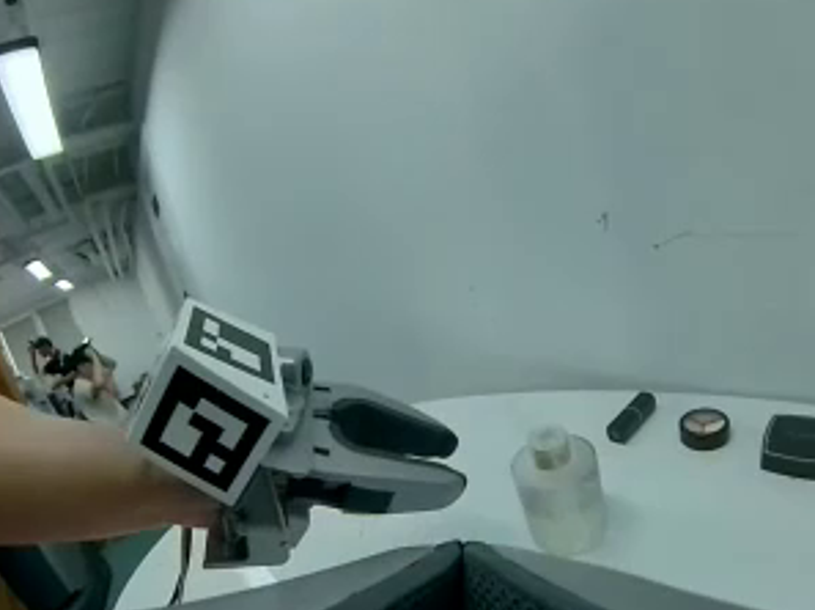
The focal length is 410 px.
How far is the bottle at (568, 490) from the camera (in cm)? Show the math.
Real size ~ 6.3 cm
Endpoints: (519, 499), (600, 485)
Size in the image = sqrt((600 - 519)**2 + (499 - 485)**2) = 82 px
Depth = focal length * real size / size in the image = 410 * 6.3 / 82 = 31.5 cm
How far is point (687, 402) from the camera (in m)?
0.443
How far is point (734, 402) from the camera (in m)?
0.413
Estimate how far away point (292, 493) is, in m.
0.225
